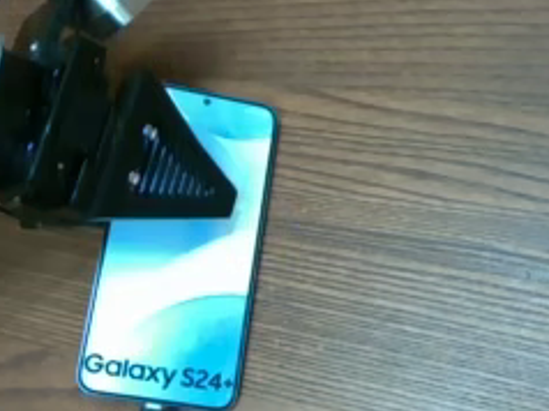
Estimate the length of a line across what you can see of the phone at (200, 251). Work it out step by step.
Actual span ≈ 7.5 cm
Edge pixels: (106, 235), (256, 261)
Span in the image = √((256 − 106)² + (261 − 235)²) = 152 px
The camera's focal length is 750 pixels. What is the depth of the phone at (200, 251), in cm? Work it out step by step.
Distance = focal length × actual span ÷ span in the image = 750 × 7.5 ÷ 152 = 37.0 cm
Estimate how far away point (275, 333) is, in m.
0.367
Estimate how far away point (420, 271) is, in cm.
35.7
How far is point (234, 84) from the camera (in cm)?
41.1
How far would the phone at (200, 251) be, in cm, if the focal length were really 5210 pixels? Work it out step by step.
Distance = focal length × actual span ÷ span in the image = 5210 × 7.5 ÷ 152 = 257.1 cm
